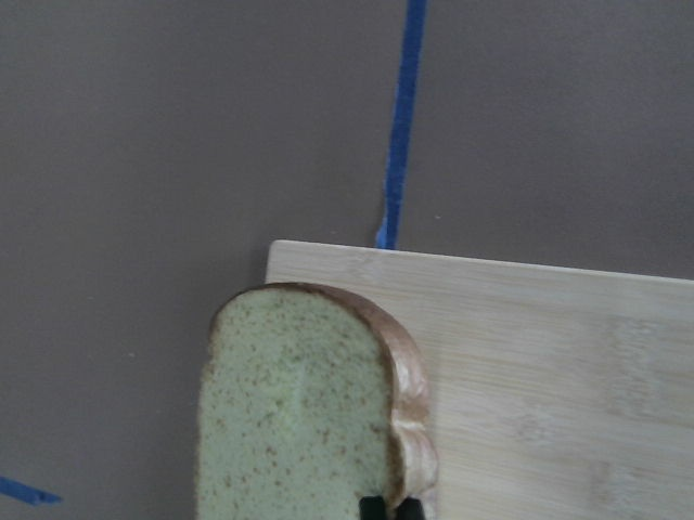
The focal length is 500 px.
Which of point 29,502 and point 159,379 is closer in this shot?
point 159,379

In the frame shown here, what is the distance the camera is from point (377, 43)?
0.26 m

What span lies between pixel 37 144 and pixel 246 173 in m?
0.16

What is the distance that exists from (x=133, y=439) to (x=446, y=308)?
7.79 inches

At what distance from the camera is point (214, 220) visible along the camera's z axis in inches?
11.12

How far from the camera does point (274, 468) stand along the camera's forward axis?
173mm

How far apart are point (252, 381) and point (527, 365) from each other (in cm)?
11.2

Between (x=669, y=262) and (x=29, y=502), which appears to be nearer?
(x=669, y=262)

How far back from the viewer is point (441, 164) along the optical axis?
24.4 centimetres

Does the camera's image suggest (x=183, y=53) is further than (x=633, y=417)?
Yes

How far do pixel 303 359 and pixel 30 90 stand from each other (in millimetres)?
292

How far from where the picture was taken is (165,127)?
0.30 m

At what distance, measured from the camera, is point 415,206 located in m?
0.25

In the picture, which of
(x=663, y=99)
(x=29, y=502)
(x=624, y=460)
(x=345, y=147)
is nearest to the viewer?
(x=624, y=460)

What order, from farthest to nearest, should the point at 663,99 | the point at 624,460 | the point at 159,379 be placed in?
the point at 159,379 → the point at 663,99 → the point at 624,460

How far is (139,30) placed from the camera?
1.015 ft

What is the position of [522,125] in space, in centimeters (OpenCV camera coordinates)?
(8.1, -6.2, 23.3)

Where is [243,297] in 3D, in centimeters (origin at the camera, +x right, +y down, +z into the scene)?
(-4.0, 1.5, 18.9)

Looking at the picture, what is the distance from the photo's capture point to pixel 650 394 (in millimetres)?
195

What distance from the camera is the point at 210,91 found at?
0.950 ft

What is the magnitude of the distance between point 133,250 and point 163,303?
0.04 m

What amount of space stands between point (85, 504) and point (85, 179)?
196 mm

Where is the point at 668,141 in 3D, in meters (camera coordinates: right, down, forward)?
(0.137, -0.050, 0.214)
